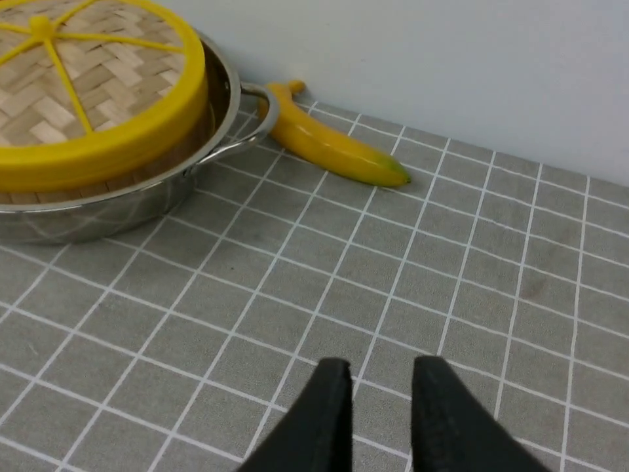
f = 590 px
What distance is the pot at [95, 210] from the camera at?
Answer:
Judging by eye, the pot at [95, 210] is 42.9 centimetres from the camera.
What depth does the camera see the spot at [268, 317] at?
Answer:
The scene depth at the spot at [268, 317] is 44.3 centimetres.
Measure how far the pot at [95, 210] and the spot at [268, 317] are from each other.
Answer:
Measured in 3D, the distance from the pot at [95, 210] to the spot at [268, 317] is 14.2 centimetres.
